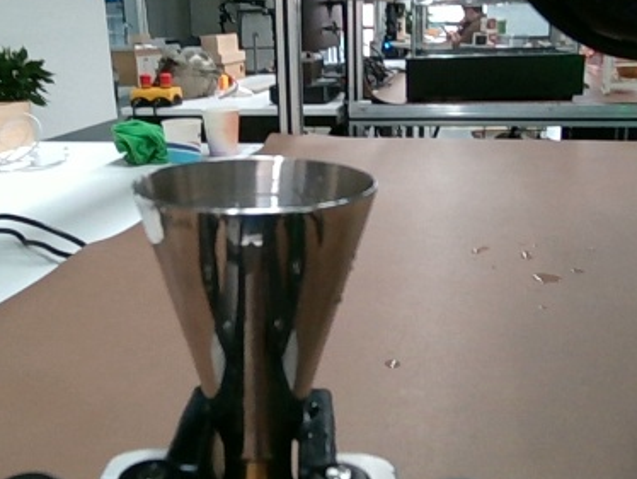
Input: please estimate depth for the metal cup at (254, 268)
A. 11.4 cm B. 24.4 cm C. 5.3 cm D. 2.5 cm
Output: A
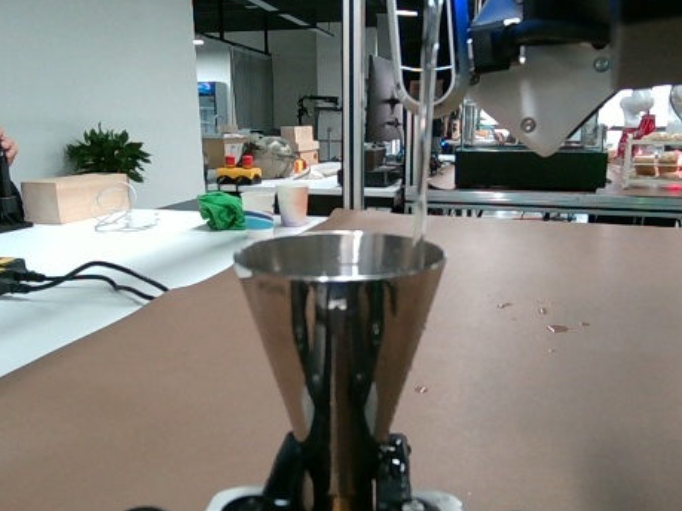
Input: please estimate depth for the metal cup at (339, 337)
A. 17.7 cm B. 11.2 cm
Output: B
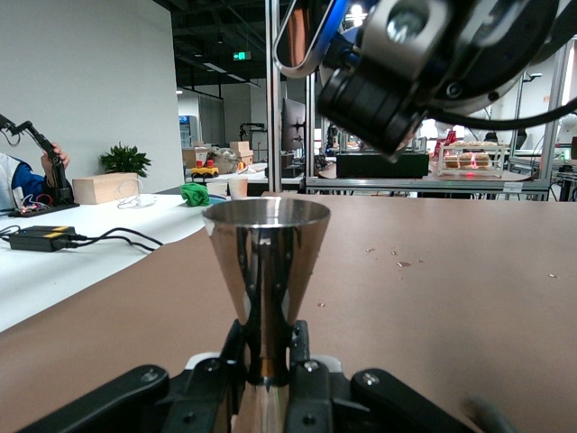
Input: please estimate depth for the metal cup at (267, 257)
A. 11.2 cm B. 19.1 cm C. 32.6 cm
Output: A
